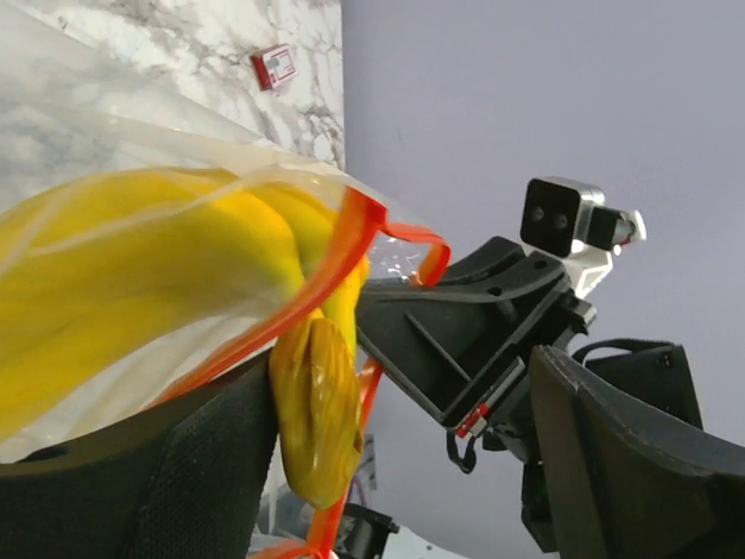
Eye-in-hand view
The distance separating the yellow bananas at pixel 138,297 from the fingertips is 8.0 cm.
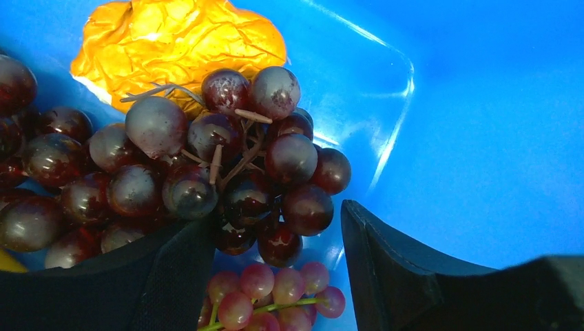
The distance separating the purple grapes at pixel 206,165 from the fingertips is 5.1 cm.
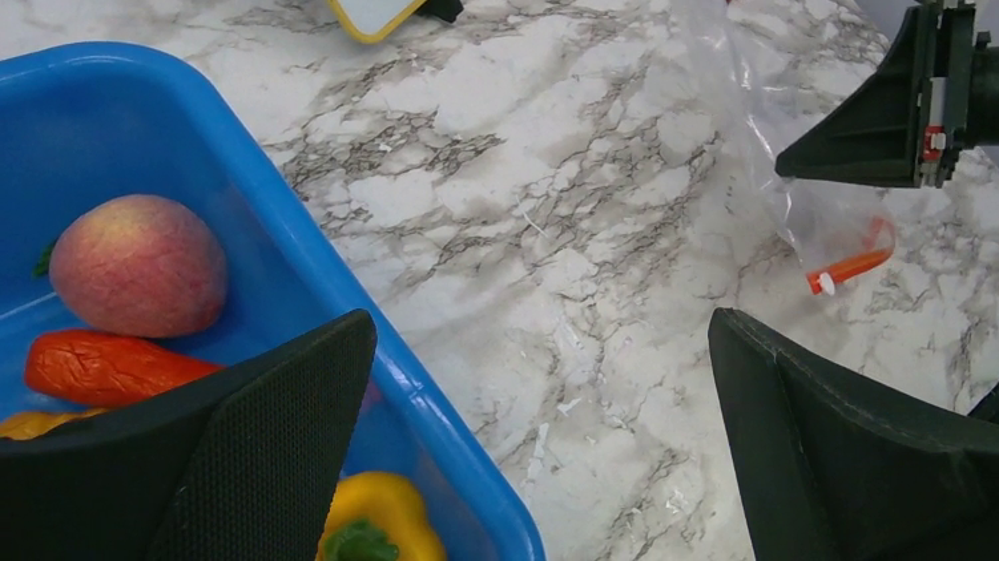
The distance separating the yellow pepper at pixel 379,528 from the fingertips is 15.5 cm.
